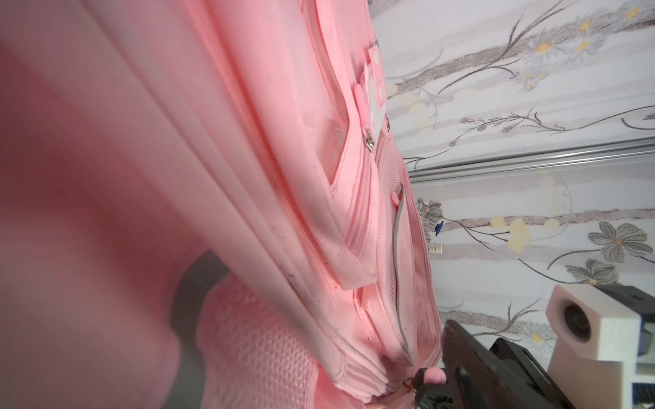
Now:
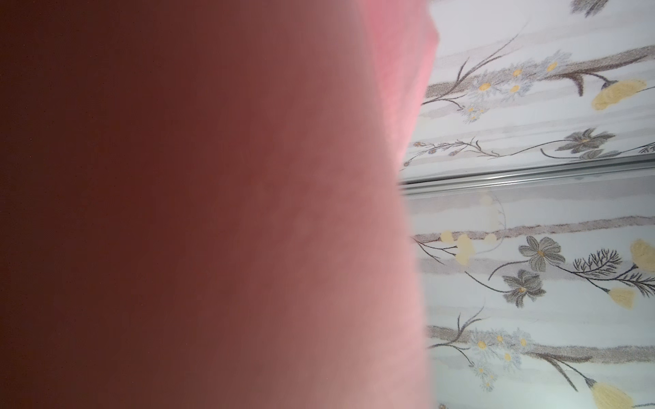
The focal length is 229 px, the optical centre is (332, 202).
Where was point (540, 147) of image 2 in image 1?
[621, 117]
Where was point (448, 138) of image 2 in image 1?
[500, 112]
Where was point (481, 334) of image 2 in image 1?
[537, 327]
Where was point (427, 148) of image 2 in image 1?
[476, 124]
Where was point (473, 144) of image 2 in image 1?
[531, 117]
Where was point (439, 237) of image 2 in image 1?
[489, 222]
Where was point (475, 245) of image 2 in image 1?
[532, 231]
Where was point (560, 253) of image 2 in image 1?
[645, 242]
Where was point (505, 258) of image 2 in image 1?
[570, 245]
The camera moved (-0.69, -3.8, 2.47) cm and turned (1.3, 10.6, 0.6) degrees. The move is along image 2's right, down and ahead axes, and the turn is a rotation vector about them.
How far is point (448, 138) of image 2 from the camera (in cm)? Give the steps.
Match in image 1: (500, 112)
Lens distortion: small
Corrected for the turn = (500, 112) rotated by (-1.3, -10.6, -0.6) degrees = (440, 126)
Shift in y = 126 − 138 = -12 px
Pixels from centre = 126 − 202 = -76 px
Depth = (focal length × move down − pixels from centre × move ahead) / shift = (229 × (-3.8) − (-76) × 2.47) / (-12) = (-870.2 − (-187.72)) / (-12) = -682.48 / (-12) = 56.9 cm
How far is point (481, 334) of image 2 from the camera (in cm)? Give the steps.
Match in image 1: (537, 327)
Lens distortion: small, but non-square pixels can throw off triangulation
Estimated depth ≈ 63.6 cm
